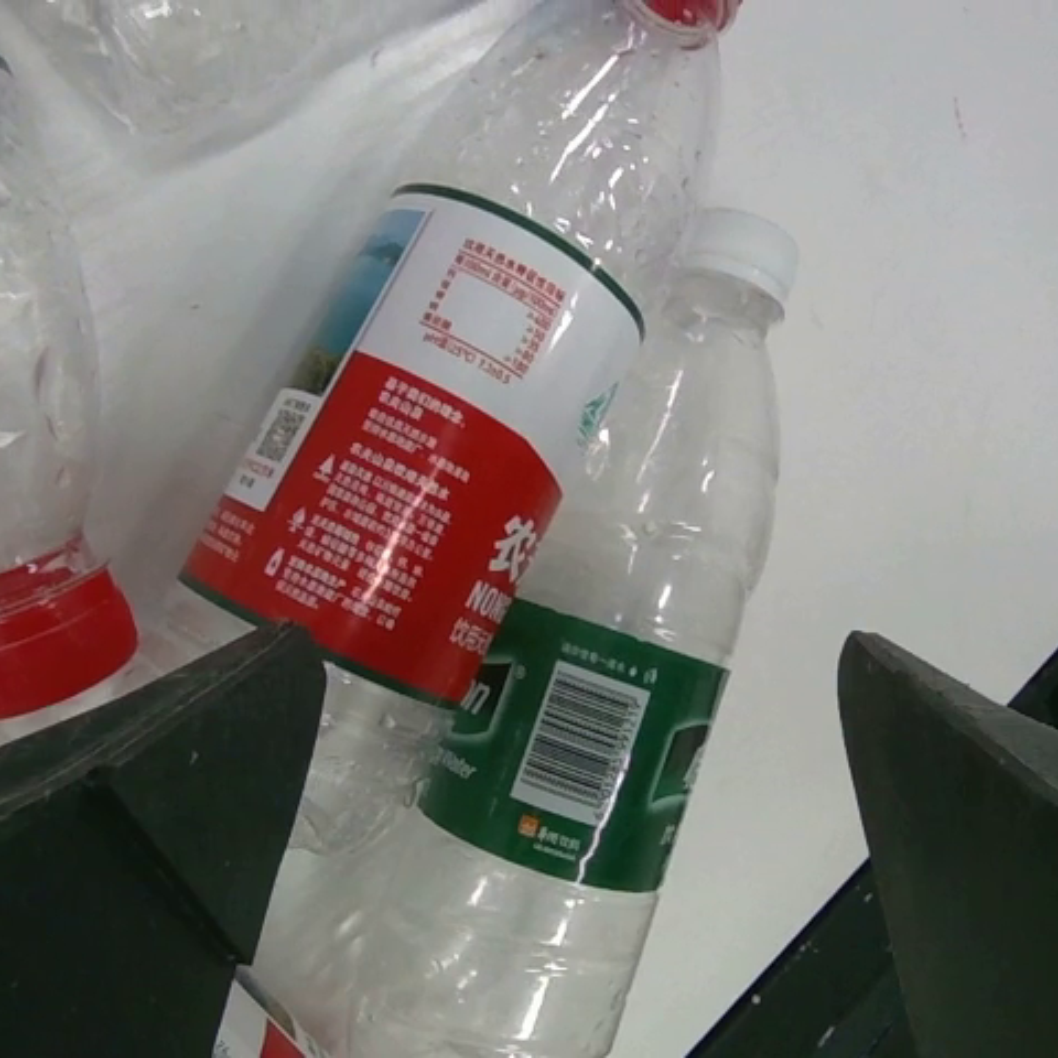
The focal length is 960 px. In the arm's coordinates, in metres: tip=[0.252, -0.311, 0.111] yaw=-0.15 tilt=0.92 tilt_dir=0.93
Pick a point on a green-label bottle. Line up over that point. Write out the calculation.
Green-label bottle: pixel (607, 730)
Where the gripper would land: (466, 602)
Gap right in the picture ≈ 0.035 m
Gap up in the picture ≈ -0.032 m
Picture right, in the arm's axes = (cos(yaw), sin(yaw)) = (cos(-0.15), sin(-0.15)) = (0.989, -0.149)
Picture up, in the arm's axes = (-sin(yaw), cos(yaw)) = (0.149, 0.989)
Move = gap right * picture right + gap up * picture up = 0.035 * (0.989, -0.149) + (-0.032) * (0.149, 0.989) = (0.030, -0.037) m
Goal = tip + move = (0.252, -0.311) + (0.030, -0.037) = (0.282, -0.348) m
Distance to move = sqrt(0.030^2 + (-0.037)^2) = 0.048 m
Lined up before moving (within 0.02 m)? 0.048 >= 0.02, so no
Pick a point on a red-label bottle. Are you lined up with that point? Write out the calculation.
Red-label bottle: pixel (417, 463)
Where the gripper would land: (466, 602)
Gap right in the picture ≈ -0.009 m
Gap up in the picture ≈ 0.027 m
Picture right, in the arm's axes = (cos(yaw), sin(yaw)) = (cos(-0.15), sin(-0.15)) = (0.989, -0.149)
Picture up, in the arm's axes = (-sin(yaw), cos(yaw)) = (0.149, 0.989)
Move = gap right * picture right + gap up * picture up = -0.009 * (0.989, -0.149) + 0.027 * (0.149, 0.989) = (-0.005, 0.028) m
Goal = tip + move = (0.252, -0.311) + (-0.005, 0.028) = (0.247, -0.283) m
Distance to move = sqrt((-0.005)^2 + 0.028^2) = 0.028 m
Lined up (within 0.02 m)? 0.028 >= 0.02, so no
